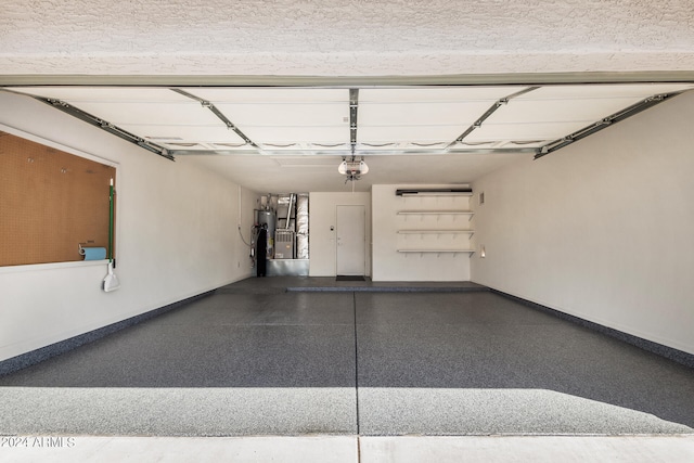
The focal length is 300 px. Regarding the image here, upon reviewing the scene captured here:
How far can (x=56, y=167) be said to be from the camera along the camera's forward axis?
2.62 metres

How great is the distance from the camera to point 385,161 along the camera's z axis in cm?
467

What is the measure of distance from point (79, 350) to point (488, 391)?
3439mm

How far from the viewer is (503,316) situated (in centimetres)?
388

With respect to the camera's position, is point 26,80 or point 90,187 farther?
point 90,187

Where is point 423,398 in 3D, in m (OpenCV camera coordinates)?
(0.48, 1.04, 1.85)

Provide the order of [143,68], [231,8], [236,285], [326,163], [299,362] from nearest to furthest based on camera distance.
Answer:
1. [231,8]
2. [143,68]
3. [299,362]
4. [326,163]
5. [236,285]

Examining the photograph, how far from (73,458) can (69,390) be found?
0.81 meters

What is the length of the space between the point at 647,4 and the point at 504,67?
58 cm

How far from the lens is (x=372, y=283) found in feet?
21.0

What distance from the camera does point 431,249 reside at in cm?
661

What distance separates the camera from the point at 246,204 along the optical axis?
7.45 meters

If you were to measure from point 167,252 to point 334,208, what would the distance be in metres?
4.37

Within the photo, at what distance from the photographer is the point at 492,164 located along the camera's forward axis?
16.4 ft

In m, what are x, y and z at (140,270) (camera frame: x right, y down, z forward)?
(-2.55, 0.48, 3.65)

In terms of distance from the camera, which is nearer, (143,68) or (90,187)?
(143,68)

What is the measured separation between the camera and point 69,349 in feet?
8.84

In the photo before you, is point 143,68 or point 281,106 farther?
point 281,106

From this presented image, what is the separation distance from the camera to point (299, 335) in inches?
123

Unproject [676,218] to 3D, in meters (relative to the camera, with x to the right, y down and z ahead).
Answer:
(2.75, -0.11, 2.46)

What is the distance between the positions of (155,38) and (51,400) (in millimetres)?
2225

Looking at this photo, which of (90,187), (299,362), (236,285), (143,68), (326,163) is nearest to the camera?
(143,68)

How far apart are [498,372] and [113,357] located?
316 centimetres
